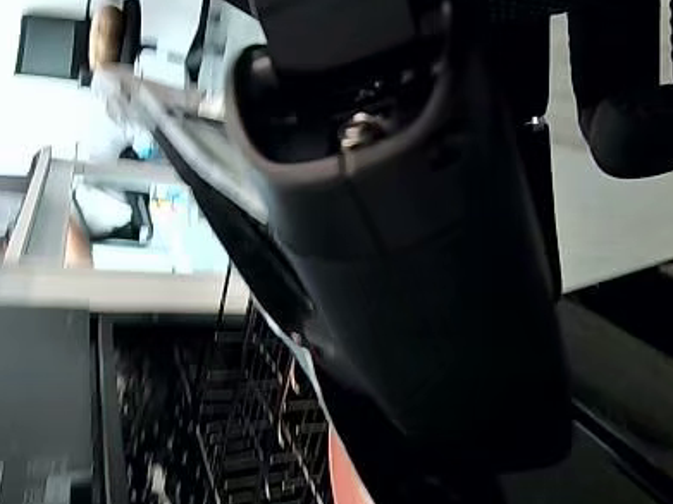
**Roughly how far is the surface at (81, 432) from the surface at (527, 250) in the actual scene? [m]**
0.406 m

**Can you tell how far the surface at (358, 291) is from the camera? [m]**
0.063 m

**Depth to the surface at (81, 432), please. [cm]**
38.8 cm

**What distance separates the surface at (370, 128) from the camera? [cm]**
5.5 cm

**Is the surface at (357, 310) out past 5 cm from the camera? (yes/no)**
Yes

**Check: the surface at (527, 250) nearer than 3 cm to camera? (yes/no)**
No

